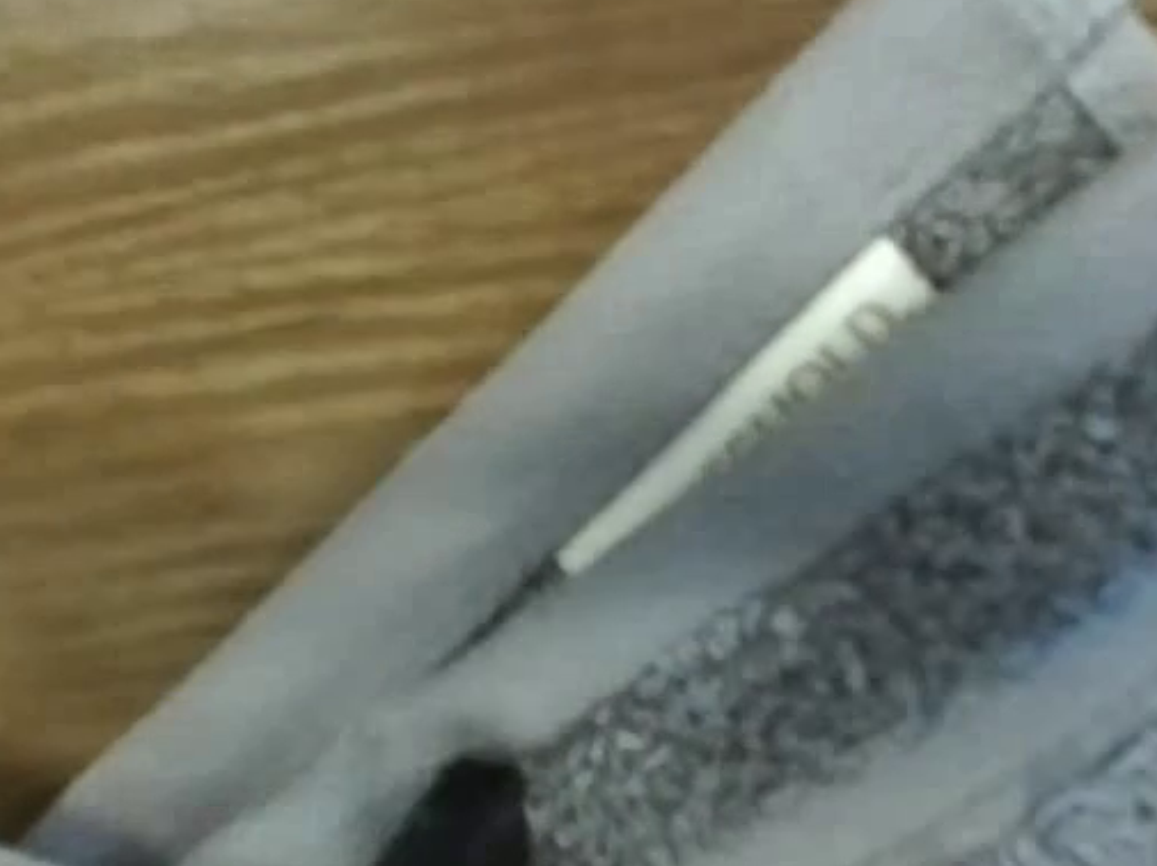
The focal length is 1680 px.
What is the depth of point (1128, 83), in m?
0.147
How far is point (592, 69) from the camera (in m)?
0.153
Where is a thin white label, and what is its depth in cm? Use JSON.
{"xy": [759, 397], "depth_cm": 15.3}
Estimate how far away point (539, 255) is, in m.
0.158
